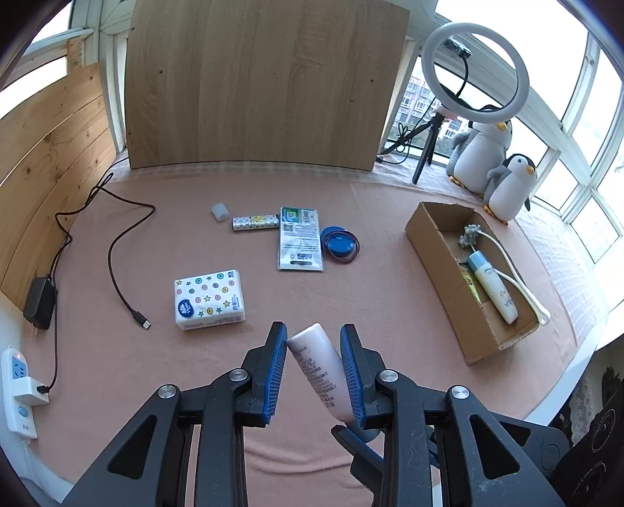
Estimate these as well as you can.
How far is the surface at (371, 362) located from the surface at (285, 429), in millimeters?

171

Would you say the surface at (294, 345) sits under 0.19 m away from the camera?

yes

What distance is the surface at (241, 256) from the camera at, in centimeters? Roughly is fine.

31

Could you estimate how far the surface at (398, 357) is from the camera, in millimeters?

263

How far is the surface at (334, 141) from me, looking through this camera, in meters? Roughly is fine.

0.46

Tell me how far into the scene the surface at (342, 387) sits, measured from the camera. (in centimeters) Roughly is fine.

11

